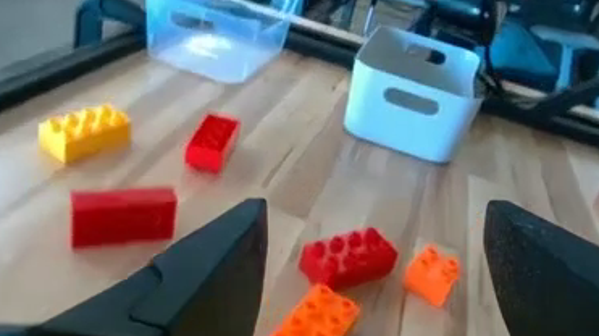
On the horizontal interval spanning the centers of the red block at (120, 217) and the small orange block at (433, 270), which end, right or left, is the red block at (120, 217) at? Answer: left
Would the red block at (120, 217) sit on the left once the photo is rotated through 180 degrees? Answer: no
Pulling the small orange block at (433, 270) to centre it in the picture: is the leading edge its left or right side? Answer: left
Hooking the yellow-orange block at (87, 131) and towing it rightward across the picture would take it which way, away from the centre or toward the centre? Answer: toward the centre
